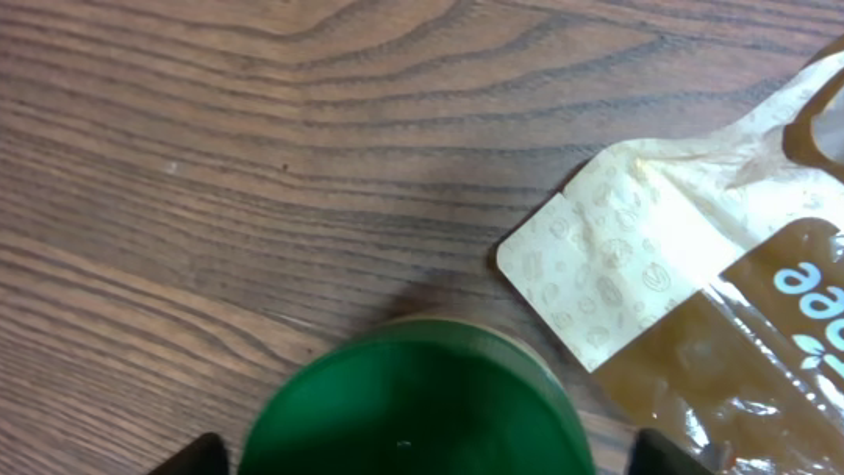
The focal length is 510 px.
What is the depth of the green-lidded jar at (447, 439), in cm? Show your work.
True size ~ 5.5 cm
Edge pixels: (249, 439), (585, 439)
Size in pixels = 585 - 249 = 336 px
Distance from the camera = focal length * true size / size in pixels = 510 * 5.5 / 336 = 8.3 cm
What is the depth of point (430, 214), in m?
0.169
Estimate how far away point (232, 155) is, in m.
0.183
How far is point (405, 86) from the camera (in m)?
0.171
